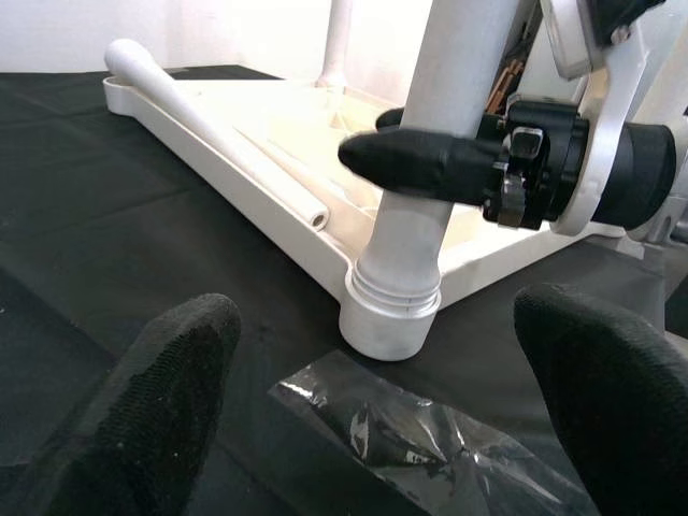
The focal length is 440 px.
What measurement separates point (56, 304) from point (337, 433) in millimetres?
179

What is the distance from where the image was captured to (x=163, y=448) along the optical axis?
6.5 cm

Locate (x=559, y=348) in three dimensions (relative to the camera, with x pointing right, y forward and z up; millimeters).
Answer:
(42, 85, -18)

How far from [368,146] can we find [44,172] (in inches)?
12.70

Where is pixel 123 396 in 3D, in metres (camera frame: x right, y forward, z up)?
(-0.031, 0.062, -0.020)

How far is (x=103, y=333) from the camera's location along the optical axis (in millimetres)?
243

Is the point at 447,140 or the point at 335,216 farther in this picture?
the point at 335,216

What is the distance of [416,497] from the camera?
196mm

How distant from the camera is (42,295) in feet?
0.85

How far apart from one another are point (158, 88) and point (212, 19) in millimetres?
433

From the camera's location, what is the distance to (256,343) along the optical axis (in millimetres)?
257

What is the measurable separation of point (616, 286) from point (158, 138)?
47.8cm

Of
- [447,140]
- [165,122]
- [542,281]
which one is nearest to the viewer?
[447,140]

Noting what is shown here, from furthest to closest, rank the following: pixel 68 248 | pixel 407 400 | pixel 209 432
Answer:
pixel 68 248, pixel 407 400, pixel 209 432

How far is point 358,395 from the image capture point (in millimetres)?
237

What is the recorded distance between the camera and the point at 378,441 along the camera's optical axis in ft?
0.71

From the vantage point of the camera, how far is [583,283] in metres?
0.39

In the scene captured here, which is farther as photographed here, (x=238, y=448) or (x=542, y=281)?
(x=542, y=281)

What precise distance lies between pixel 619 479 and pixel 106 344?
0.24 meters

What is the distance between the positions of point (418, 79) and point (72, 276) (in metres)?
0.24

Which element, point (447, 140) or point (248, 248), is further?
point (248, 248)

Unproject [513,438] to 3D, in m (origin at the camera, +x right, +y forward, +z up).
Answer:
(0.090, 0.231, -0.096)

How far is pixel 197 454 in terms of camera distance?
3.06 inches
